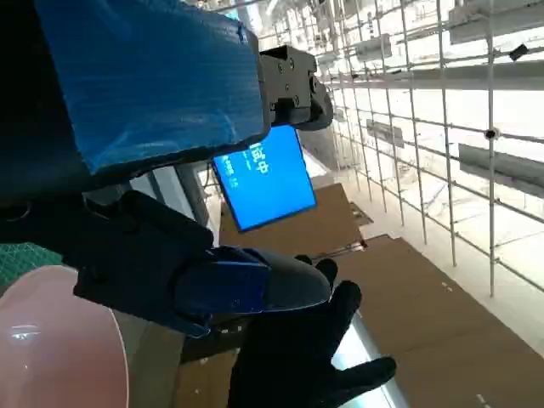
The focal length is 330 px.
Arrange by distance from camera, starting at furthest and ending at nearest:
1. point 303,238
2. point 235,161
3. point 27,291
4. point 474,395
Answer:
point 303,238, point 474,395, point 235,161, point 27,291

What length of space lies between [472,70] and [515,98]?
45.4cm

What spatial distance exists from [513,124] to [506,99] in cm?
21.4

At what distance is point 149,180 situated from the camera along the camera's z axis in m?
1.10

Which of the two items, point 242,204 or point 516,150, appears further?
point 516,150

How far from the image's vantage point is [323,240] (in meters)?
3.68

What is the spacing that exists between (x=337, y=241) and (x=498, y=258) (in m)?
1.53

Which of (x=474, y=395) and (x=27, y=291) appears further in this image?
(x=474, y=395)

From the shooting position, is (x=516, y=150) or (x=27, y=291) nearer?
(x=27, y=291)

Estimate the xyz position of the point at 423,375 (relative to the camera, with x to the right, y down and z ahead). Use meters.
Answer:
(1.005, 1.114, 2.175)

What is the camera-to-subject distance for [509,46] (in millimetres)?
2454

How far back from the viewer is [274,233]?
3.58 meters

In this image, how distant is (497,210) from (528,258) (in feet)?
1.61

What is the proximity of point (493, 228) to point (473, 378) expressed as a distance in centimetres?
158.7

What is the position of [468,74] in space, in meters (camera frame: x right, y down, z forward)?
(1.721, -1.147, 2.873)

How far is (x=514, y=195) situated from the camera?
2838mm

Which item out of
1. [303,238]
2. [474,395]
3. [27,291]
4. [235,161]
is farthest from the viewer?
[303,238]

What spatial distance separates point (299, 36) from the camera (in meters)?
5.08

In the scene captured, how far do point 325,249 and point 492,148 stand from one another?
182.8 cm

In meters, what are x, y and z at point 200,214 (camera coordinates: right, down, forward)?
(-0.275, 0.033, 1.295)

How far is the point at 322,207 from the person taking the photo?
12.659 ft

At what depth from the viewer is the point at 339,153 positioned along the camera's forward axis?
566.8 centimetres

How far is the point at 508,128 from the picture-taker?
8.853 feet
